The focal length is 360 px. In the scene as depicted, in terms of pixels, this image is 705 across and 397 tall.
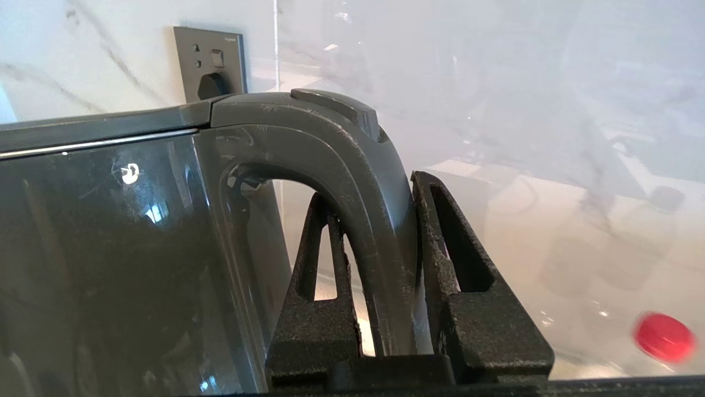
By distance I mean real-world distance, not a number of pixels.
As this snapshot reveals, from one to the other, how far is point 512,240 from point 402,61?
0.713ft

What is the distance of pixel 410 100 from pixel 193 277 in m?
0.276

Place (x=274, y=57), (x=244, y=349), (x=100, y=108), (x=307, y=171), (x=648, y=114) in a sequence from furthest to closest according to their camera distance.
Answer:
1. (x=100, y=108)
2. (x=274, y=57)
3. (x=648, y=114)
4. (x=244, y=349)
5. (x=307, y=171)

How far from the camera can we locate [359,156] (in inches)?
4.15

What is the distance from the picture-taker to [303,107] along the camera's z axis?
11.1 centimetres

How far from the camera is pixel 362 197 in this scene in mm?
107

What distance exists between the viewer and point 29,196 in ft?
0.383

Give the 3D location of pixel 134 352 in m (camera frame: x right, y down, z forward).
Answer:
(-0.083, 0.057, 0.135)

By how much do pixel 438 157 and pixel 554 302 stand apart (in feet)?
0.701

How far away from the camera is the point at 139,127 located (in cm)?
11.7

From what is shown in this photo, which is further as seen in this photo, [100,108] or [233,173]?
[100,108]

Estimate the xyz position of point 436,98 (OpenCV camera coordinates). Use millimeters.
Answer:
(79, -98, 340)

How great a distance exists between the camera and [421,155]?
0.371 meters

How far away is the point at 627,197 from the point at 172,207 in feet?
1.229

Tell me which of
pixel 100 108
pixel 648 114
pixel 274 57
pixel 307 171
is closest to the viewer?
pixel 307 171

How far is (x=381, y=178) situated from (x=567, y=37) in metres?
0.274

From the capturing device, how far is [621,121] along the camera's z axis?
30.1 cm

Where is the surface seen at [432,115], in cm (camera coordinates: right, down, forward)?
(7.7, -8.4, 34.9)

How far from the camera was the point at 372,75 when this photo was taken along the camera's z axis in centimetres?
34.9

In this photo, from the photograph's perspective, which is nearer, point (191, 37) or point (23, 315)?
point (23, 315)

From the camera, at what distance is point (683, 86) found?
277mm

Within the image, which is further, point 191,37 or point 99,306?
point 191,37
